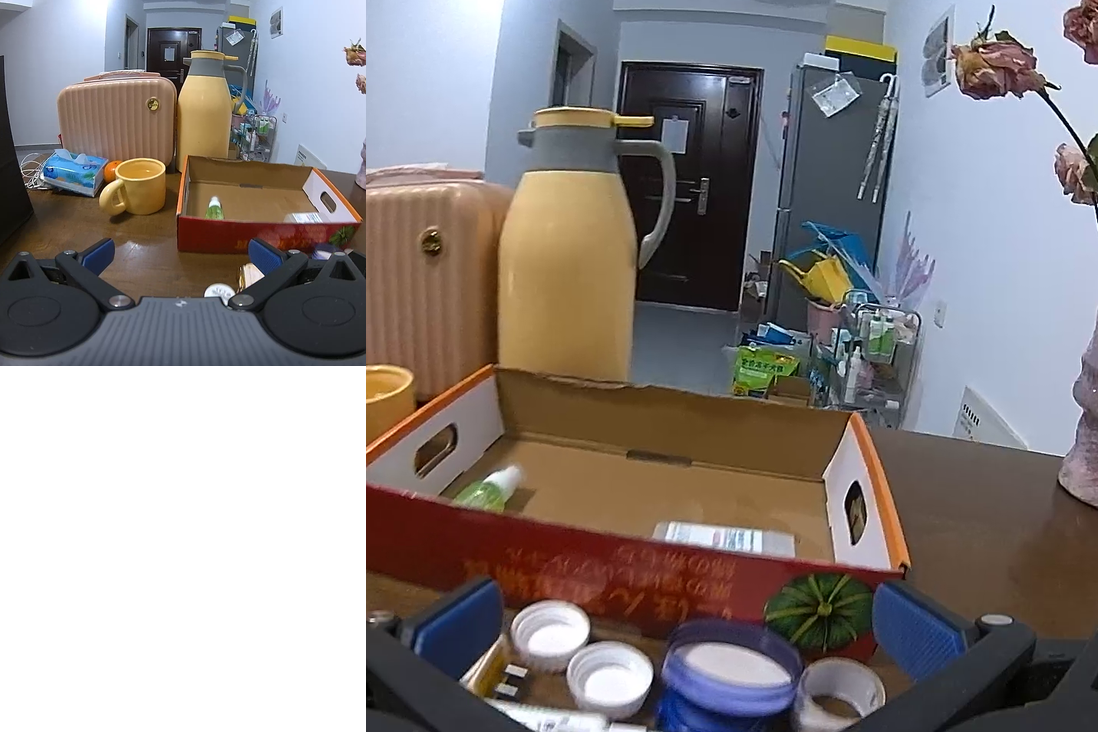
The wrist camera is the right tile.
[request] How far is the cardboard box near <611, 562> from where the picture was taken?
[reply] 0.272 meters
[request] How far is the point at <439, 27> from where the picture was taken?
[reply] 2.302 meters
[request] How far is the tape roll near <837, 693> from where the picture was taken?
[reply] 0.250 meters
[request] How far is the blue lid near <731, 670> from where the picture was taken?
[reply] 0.239 meters
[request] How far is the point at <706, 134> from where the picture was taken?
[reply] 4.504 meters
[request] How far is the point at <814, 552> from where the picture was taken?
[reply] 0.389 meters
